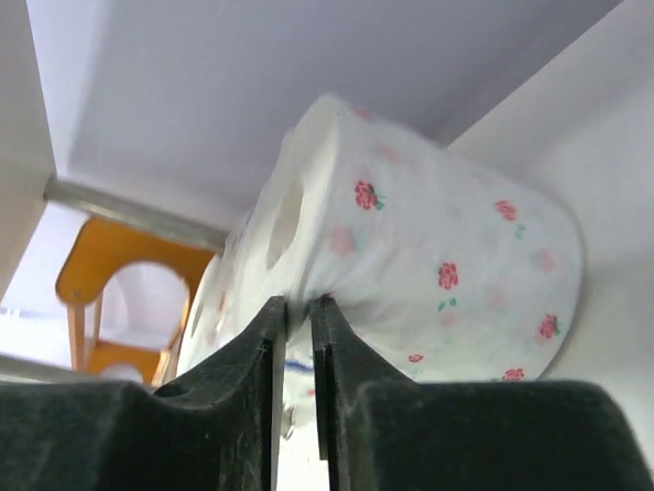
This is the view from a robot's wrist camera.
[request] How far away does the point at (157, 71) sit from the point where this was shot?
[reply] 0.312 m
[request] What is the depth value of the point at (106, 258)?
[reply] 0.460 m
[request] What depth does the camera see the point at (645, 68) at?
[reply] 0.183 m
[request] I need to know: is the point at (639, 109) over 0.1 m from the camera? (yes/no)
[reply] yes
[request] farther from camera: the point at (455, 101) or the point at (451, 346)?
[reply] the point at (455, 101)
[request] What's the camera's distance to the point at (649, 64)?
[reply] 0.183 m
